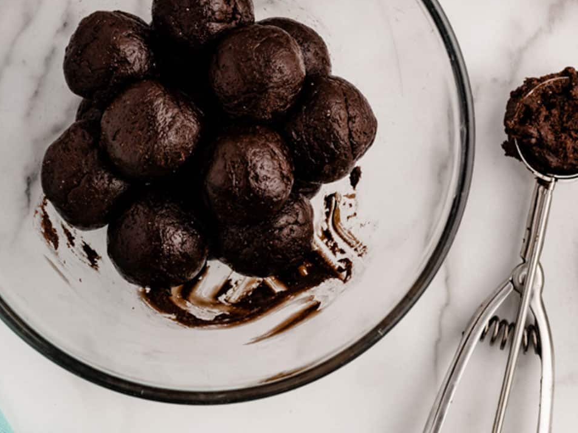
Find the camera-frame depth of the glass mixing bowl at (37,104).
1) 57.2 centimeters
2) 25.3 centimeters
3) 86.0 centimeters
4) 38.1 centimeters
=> 1
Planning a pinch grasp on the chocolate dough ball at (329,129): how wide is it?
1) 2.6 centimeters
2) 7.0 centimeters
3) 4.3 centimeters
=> 3
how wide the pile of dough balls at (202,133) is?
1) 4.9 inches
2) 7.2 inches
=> 1
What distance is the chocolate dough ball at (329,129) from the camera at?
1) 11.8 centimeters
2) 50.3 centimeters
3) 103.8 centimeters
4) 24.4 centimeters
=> 2
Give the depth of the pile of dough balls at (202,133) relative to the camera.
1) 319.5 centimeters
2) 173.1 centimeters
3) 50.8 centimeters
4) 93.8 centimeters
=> 3
